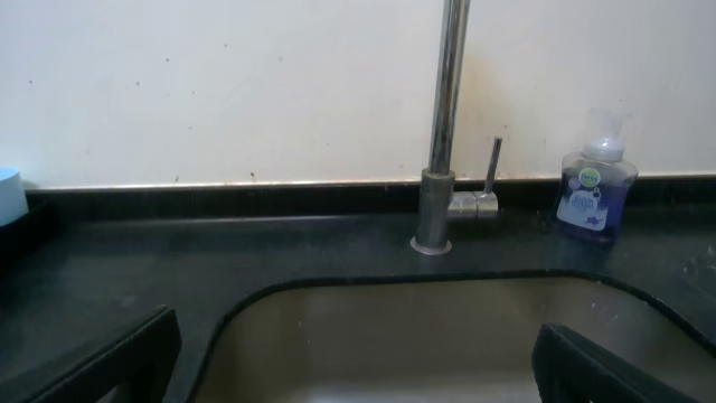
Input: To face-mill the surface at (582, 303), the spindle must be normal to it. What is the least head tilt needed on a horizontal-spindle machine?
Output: 20°
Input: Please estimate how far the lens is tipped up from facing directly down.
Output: 64°
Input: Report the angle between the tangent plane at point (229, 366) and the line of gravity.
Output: 11°
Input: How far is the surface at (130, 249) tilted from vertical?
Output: 90°
